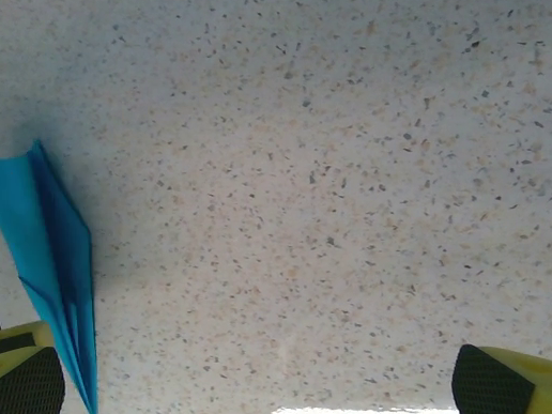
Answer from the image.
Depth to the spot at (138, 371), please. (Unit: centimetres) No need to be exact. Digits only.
27
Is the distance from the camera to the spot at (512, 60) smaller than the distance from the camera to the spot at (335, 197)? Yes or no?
yes
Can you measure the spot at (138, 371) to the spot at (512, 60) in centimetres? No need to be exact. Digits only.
27
